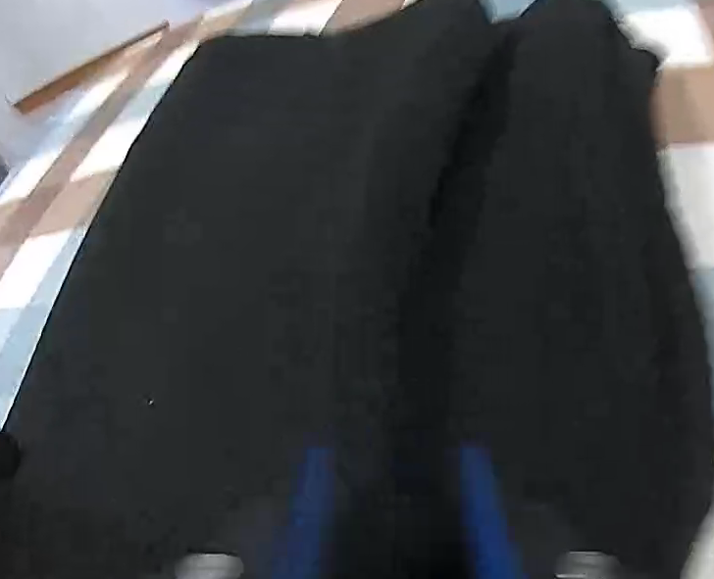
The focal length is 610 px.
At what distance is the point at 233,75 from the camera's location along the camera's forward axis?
1.159ft

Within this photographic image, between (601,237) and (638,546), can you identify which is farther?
(601,237)

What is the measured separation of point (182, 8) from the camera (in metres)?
2.283

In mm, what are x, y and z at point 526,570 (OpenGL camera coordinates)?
(24, -41, -78)

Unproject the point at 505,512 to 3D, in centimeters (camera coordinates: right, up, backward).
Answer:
(2.5, -3.8, -9.5)

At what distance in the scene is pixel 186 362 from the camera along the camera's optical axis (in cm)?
22.9

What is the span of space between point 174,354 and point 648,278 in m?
0.180

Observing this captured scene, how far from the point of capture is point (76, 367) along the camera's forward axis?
0.253 meters

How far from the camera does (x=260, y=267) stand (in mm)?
243

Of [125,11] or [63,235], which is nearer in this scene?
[63,235]

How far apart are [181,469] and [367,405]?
0.079 metres

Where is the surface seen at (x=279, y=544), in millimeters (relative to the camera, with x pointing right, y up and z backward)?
(-13, -40, -89)

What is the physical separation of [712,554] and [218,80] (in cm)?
35.4

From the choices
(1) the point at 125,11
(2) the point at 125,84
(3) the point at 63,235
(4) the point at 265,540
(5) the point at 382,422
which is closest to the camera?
(4) the point at 265,540

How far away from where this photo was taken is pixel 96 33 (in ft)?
8.133

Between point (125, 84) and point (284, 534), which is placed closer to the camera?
point (284, 534)

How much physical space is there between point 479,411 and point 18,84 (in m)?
3.442

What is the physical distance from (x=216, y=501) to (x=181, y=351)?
2.66 inches

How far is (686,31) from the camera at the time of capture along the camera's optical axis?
0.901 ft

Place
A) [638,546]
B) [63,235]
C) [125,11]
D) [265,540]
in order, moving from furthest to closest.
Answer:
[125,11] → [63,235] → [638,546] → [265,540]

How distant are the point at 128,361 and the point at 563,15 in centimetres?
26.2

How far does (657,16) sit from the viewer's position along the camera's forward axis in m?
0.294

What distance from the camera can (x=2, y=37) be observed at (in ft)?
8.389
